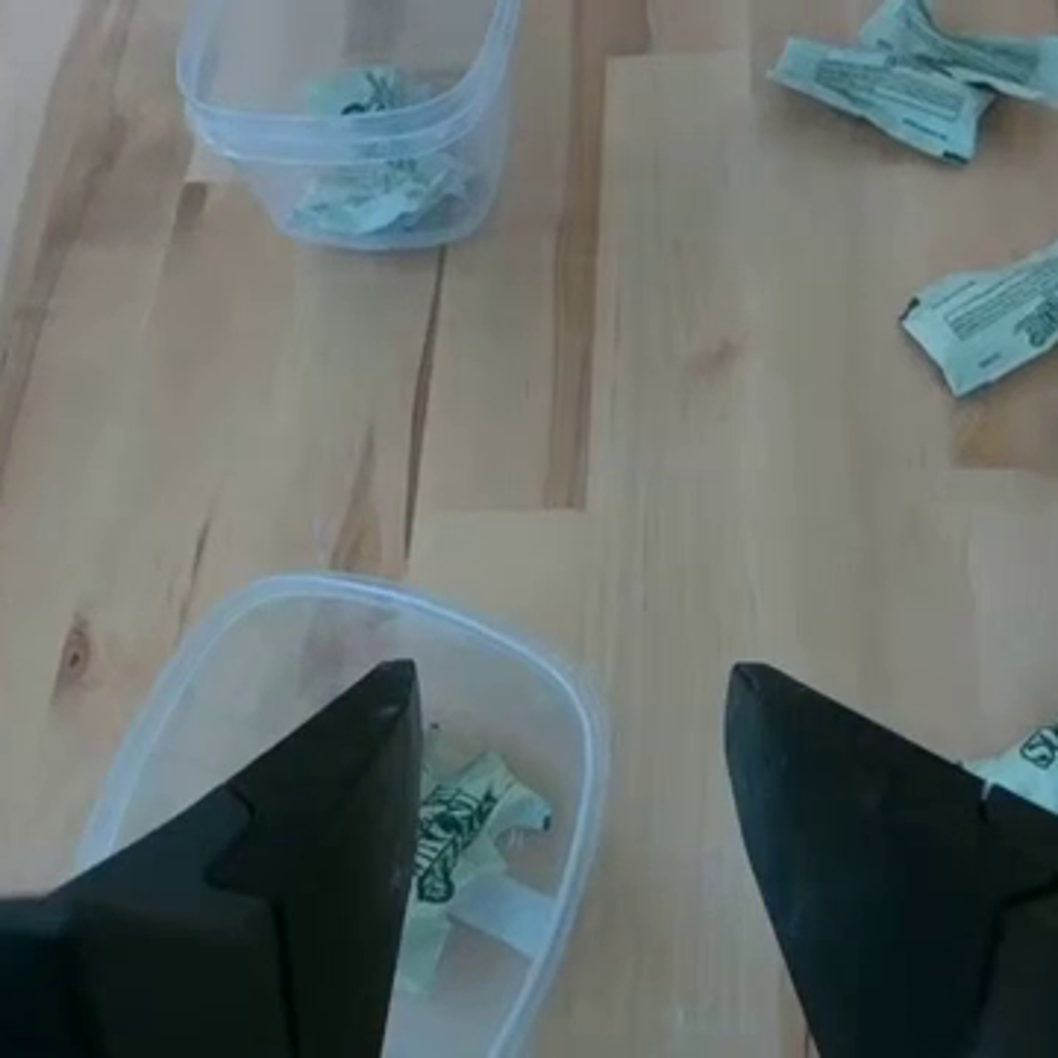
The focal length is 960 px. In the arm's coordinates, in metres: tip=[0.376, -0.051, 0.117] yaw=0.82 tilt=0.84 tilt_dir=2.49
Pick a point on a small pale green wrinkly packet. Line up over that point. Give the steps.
Small pale green wrinkly packet: at (1027, 69)
Where the gripper would land: (590, 856)
Error right in the picture ≈ 0.129 m
Error up in the picture ≈ 0.201 m
Picture right, in the arm's axes = (cos(yaw), sin(yaw)) = (cos(0.82), sin(0.82)) = (0.682, 0.731)
Picture up, in the arm's axes = (-sin(yaw), cos(yaw)) = (-0.731, 0.682)
Move = error right · picture right + error up · picture up = 0.129 · (0.682, 0.731) + 0.201 · (-0.731, 0.682) = (-0.059, 0.231) m
Target = tip + move = (0.376, -0.051) + (-0.059, 0.231) = (0.317, 0.180) m
Length of the move = √((-0.059)² + 0.231²) = 0.238 m
Lined up before moving (within 0.02 m)? 0.238 ≥ 0.02, so no
